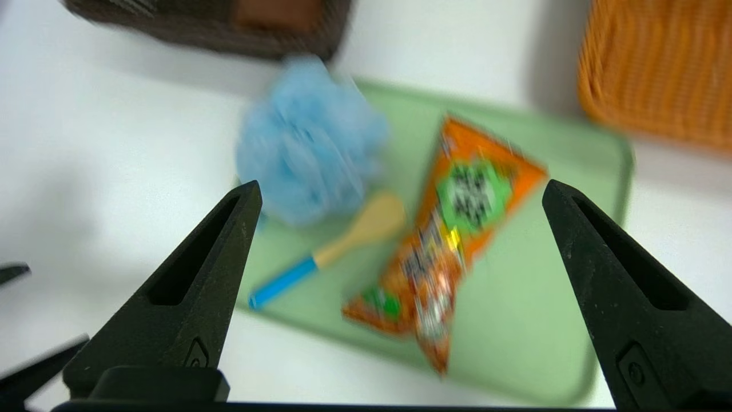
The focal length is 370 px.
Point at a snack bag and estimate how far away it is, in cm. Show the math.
Pixel: (484, 178)
Endpoints: (397, 335), (502, 142)
Apparent size = √((502 - 397)² + (335 - 142)²) = 220 px
Actual size ≈ 20.4 cm
Distance = focal length · actual size / apparent size = 370 · 20.4 / 220 = 34.3 cm
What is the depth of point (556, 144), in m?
0.371
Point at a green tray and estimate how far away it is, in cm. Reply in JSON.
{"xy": [522, 355], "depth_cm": 33.8}
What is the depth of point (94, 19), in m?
0.368
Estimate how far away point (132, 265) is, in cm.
41.7
